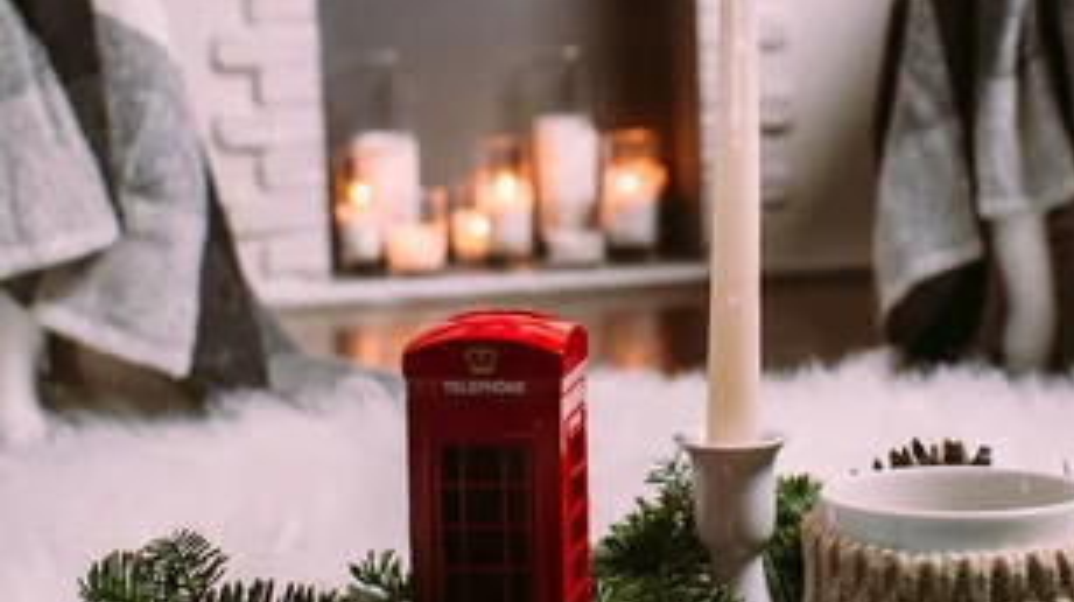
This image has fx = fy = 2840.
How far is the red telephone box ornament at <502, 481> from me, looking through this camera? It's roughly 961 mm from the lens.
For this image, determine the depth of the silver candle holder. About 978 mm from the camera.
Measure the straight-line distance from the silver candle holder at <736, 509> to the mug at <960, 568>. Somewhere around 99 mm.
